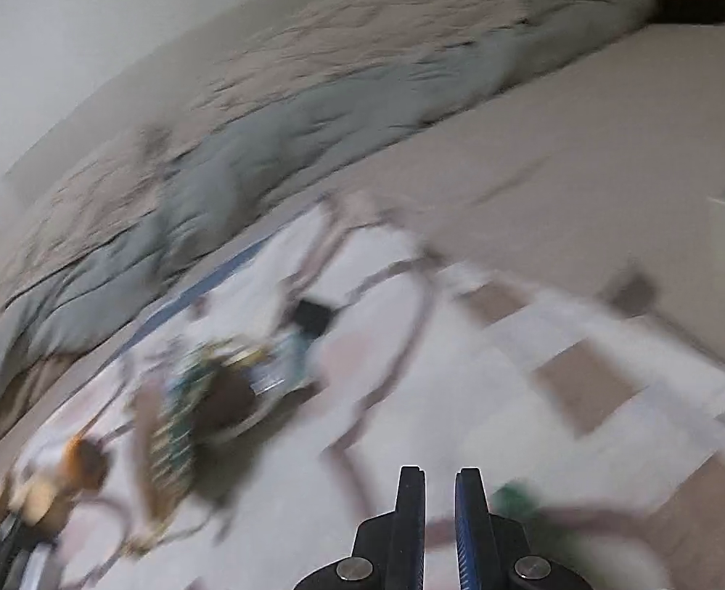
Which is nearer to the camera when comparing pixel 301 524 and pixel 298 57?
pixel 301 524

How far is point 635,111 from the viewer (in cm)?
39.1

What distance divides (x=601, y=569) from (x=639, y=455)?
0.135 feet

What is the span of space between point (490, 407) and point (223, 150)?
0.61 m

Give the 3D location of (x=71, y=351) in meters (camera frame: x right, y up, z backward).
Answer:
(-0.497, -0.070, -0.640)

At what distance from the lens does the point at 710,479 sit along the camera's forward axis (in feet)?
0.33

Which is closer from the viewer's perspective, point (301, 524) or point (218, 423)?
point (301, 524)

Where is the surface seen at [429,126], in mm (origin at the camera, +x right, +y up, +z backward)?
(92, 258, -642)

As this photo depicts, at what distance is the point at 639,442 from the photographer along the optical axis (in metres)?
0.12

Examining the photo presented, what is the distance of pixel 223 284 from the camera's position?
1.377ft

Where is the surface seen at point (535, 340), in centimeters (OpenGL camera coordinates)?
(7.4, -1.8, -18.1)

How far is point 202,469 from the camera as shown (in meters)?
0.26

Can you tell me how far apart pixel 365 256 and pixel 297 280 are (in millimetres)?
74

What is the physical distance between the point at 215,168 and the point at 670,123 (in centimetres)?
59.8

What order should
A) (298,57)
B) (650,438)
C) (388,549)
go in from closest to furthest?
(388,549), (650,438), (298,57)

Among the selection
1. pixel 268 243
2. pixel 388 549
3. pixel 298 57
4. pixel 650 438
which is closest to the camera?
pixel 388 549

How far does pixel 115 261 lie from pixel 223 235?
7.17 inches

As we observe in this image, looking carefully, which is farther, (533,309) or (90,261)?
(90,261)

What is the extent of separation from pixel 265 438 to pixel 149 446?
74 millimetres

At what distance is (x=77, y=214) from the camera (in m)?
0.64

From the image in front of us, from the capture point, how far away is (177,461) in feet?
0.71

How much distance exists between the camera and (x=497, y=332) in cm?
19.7

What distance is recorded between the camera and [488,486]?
0.15 metres
